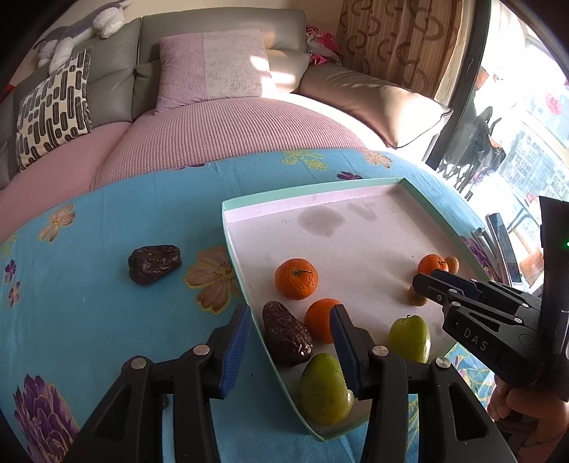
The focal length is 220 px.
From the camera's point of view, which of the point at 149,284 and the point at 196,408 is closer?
the point at 196,408

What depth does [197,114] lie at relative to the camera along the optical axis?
442mm

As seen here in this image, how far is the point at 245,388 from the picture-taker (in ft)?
0.458

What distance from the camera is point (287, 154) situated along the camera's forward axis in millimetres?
351

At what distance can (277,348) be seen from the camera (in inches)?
5.41

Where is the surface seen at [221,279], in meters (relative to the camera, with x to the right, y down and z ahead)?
(-0.063, 0.027, 0.197)

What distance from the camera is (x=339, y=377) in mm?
123

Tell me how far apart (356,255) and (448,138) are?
40.81 inches

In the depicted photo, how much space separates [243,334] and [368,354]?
0.056 m

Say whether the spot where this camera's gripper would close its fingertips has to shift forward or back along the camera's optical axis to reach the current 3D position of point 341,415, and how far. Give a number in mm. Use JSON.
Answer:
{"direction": "back", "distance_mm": 22}

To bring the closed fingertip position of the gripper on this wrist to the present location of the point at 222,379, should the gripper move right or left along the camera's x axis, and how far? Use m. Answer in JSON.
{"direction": "left", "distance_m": 0.023}

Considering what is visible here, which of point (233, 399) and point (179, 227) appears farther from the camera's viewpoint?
point (179, 227)

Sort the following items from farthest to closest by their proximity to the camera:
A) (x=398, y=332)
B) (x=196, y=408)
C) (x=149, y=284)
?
(x=149, y=284)
(x=398, y=332)
(x=196, y=408)

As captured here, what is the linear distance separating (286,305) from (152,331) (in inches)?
4.83

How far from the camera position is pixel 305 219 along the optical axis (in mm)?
253

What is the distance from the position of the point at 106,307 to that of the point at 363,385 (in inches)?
8.77

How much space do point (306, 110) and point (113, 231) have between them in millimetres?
542

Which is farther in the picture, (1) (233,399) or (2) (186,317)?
(2) (186,317)

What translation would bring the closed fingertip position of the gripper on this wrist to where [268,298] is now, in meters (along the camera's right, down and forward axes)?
(-0.017, 0.006, 0.058)

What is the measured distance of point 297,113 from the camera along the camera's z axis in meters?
0.482

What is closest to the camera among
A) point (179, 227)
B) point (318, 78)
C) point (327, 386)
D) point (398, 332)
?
point (327, 386)

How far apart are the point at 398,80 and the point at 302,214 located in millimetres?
901

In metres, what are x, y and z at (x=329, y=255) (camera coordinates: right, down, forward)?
(0.043, 0.004, 0.226)

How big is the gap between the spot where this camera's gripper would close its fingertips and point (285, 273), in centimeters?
4.8

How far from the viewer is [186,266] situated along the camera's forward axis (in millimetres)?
199

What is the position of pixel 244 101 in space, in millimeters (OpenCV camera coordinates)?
(-128, -434, 517)

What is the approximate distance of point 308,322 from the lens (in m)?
0.159
